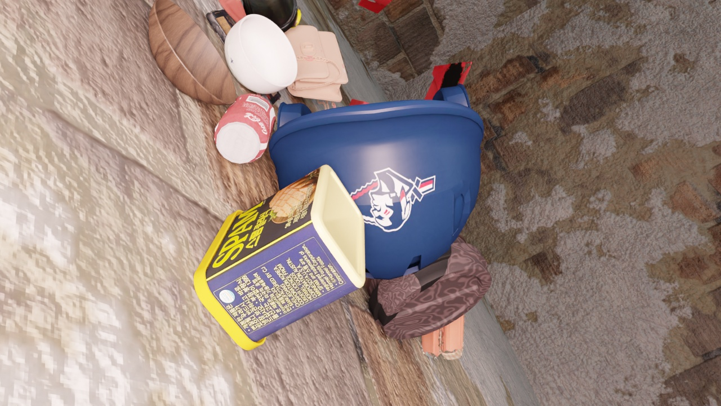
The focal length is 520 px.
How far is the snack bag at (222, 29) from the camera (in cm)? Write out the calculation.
Edge pixels: (212, 11), (279, 99)
True span: about 16.3 cm
Span in the image = sqrt((279 - 212)^2 + (99 - 11)^2) = 111 px
Depth = focal length * true span / span in the image = 520 * 16.3 / 111 = 76.4 cm
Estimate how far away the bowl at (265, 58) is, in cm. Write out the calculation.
Edge pixels: (260, 14), (260, 94)
True span: about 10.8 cm
Span in the image = 94 - 14 = 80 px
Depth = focal length * true span / span in the image = 520 * 10.8 / 80 = 70.2 cm
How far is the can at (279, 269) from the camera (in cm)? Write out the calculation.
Edge pixels: (202, 303), (360, 211)
True span: about 14.8 cm
Span in the image = sqrt((360 - 202)^2 + (303 - 211)^2) = 183 px
Depth = focal length * true span / span in the image = 520 * 14.8 / 183 = 42.1 cm
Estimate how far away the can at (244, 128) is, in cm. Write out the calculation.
Edge pixels: (245, 93), (245, 163)
True span: about 7.4 cm
Span in the image = 163 - 93 = 70 px
Depth = focal length * true span / span in the image = 520 * 7.4 / 70 = 55.0 cm
